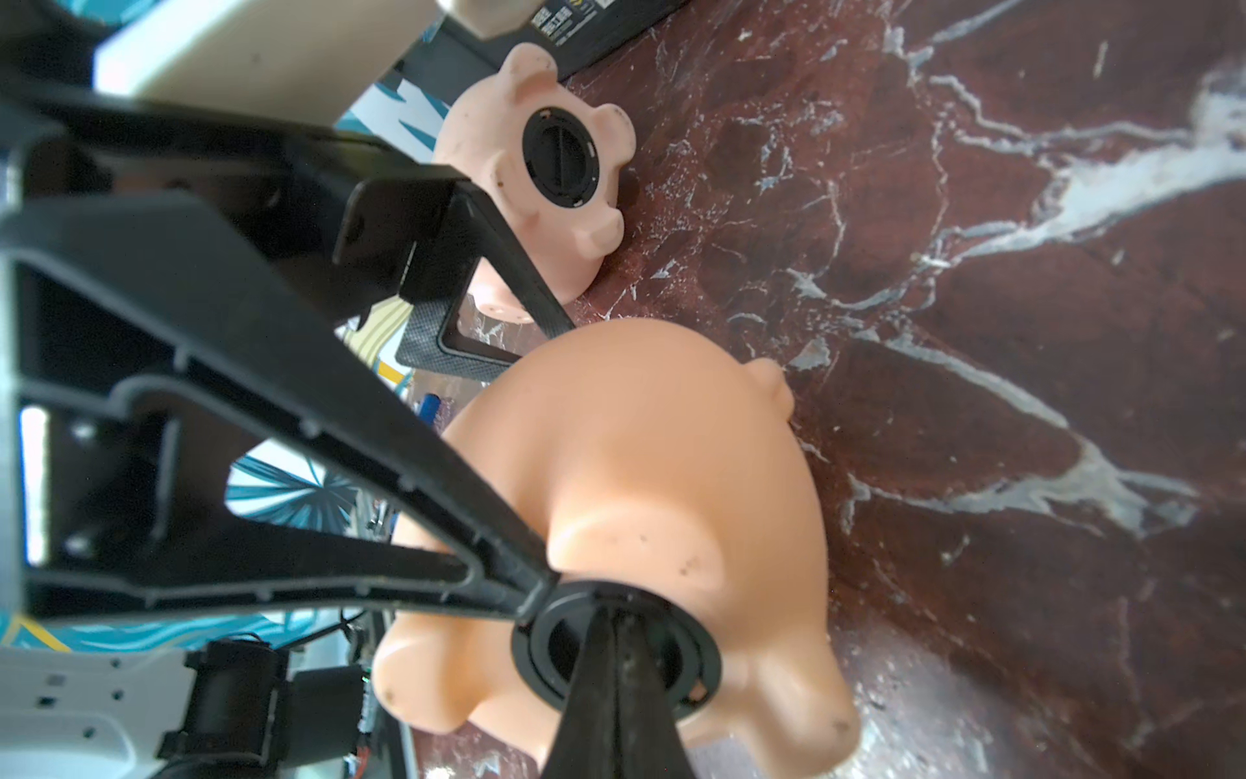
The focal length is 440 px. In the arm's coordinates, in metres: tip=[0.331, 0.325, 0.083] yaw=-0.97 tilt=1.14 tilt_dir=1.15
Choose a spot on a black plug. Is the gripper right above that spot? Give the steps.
Black plug: at (699, 664)
Where the gripper would land: (614, 633)
Offset right in the image ≈ 0.019 m
Offset up in the image ≈ -0.004 m
Image right, in the arm's axes = (cos(yaw), sin(yaw)) = (cos(-0.97), sin(-0.97)) = (0.565, -0.825)
Image up, in the arm's axes = (-sin(yaw), cos(yaw)) = (0.825, 0.565)
Move = offset right × image right + offset up × image up = 0.019 × (0.565, -0.825) + (-0.004) × (0.825, 0.565) = (0.007, -0.018) m
Goal = tip + move = (0.331, 0.325) + (0.007, -0.018) = (0.338, 0.307) m
Distance to move = √(0.007² + (-0.018)²) = 0.019 m
Lined up (within 0.02 m)? 0.019 < 0.02, so yes
